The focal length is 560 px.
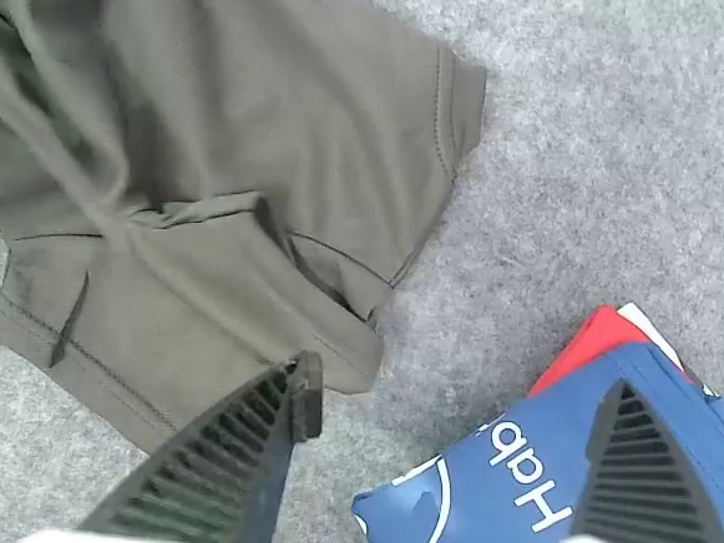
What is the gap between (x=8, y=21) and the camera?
0.754 feet

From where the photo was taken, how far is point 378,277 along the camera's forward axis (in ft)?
0.894

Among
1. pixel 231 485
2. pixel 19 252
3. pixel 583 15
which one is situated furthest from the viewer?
pixel 583 15

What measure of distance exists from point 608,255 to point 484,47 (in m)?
0.122

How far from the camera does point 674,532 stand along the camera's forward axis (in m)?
0.079

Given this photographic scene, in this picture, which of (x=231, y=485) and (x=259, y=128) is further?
(x=259, y=128)

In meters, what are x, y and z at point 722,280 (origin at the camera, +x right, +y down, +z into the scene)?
(0.195, 0.005, 0.304)

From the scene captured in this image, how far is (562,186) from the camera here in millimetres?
281

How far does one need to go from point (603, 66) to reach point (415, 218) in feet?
0.389

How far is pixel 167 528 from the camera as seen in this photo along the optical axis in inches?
3.13

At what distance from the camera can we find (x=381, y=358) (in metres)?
0.278

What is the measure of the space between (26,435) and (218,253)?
0.394ft

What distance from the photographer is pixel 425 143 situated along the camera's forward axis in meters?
0.267

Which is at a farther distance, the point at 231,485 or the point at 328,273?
the point at 328,273

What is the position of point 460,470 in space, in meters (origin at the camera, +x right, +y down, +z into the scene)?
(0.044, 0.088, 0.248)

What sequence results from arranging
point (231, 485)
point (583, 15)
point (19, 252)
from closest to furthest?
point (231, 485) < point (19, 252) < point (583, 15)

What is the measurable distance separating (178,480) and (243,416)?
0.021 metres

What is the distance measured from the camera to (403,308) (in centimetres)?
27.7

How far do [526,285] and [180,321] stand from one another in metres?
0.170

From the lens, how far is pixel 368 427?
28.2cm

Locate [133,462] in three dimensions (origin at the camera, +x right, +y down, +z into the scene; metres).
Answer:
(-0.108, 0.090, 0.265)

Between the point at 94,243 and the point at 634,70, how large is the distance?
26.9 centimetres

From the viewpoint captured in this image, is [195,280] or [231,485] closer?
[231,485]
